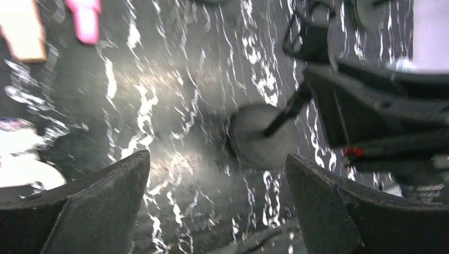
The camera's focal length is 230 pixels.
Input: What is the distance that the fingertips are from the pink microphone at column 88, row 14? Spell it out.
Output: Twenty-four centimetres
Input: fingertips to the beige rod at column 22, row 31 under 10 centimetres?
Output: No
